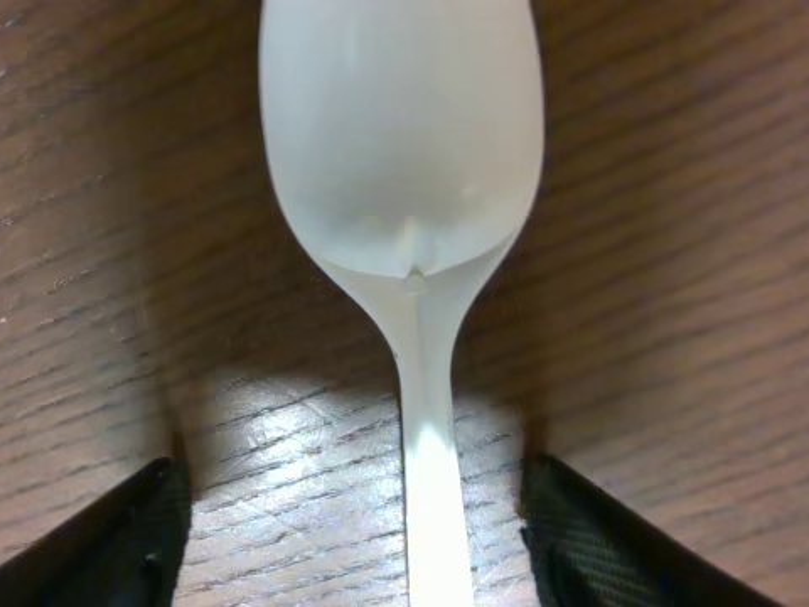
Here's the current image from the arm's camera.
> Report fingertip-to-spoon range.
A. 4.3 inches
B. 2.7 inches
B
